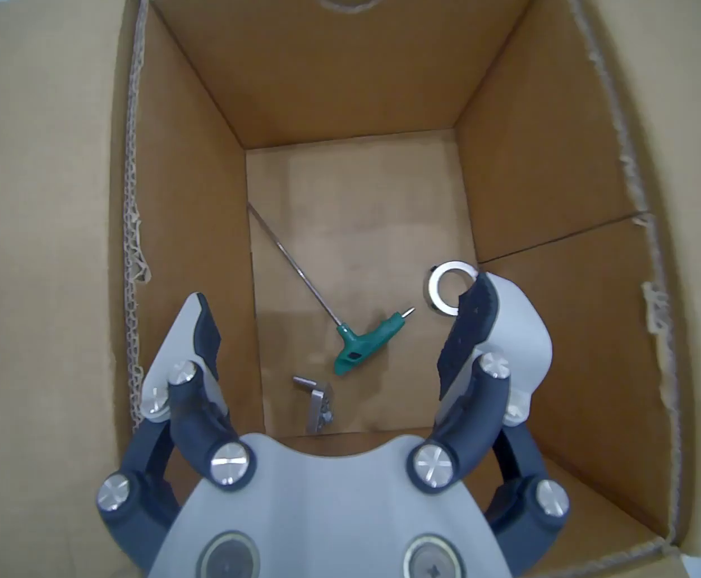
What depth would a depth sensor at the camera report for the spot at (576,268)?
Its depth is about 0.152 metres.
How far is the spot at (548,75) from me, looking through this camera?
About 0.147 metres from the camera.
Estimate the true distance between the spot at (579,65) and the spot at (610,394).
I'd say 0.177 metres.
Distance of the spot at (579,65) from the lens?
Somewhere near 0.126 metres.
